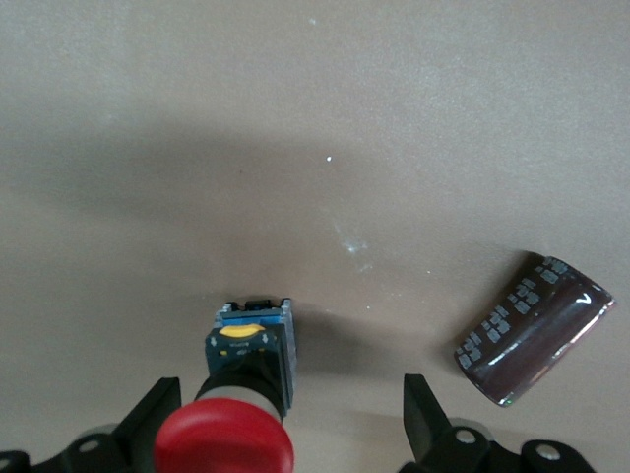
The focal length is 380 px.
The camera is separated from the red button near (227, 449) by 99mm.
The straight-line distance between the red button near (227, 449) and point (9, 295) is 139mm.
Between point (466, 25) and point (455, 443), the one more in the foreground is point (455, 443).
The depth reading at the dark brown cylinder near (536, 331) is 151mm.
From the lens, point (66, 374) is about 181mm away.
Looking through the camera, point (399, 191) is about 158mm away.
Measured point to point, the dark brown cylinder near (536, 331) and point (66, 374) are 212mm apart.
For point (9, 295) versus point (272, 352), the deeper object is point (9, 295).
